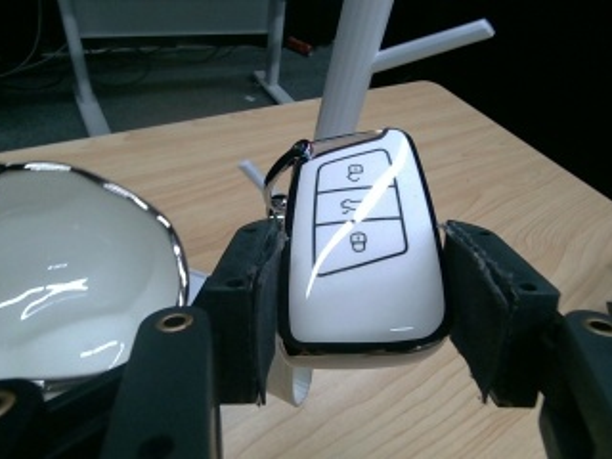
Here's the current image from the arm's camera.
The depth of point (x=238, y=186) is 0.40m.
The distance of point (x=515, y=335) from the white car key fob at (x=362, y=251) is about 0.04m.
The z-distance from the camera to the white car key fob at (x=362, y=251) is 0.09m.
